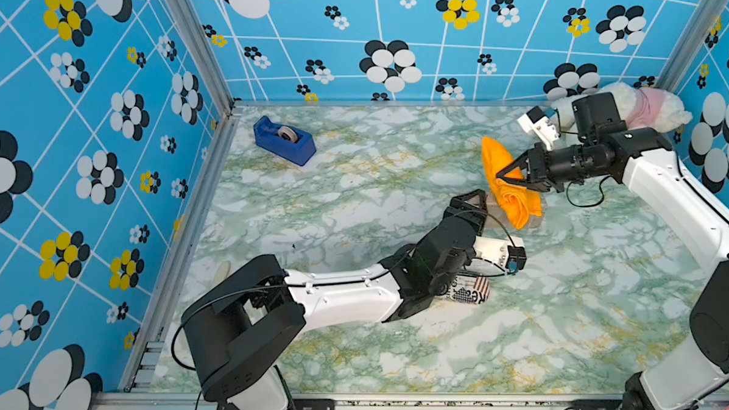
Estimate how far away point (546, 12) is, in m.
1.058
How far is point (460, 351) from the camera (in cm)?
83.0
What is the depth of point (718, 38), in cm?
101.6
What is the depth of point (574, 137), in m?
1.085
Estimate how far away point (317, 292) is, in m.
0.505
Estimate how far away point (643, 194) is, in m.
0.586
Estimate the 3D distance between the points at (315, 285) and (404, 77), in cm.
78.0
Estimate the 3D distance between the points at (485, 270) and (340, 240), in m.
0.314
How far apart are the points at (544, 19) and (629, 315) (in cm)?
67.0
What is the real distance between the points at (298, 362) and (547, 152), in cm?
58.3
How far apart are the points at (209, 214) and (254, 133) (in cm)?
21.8
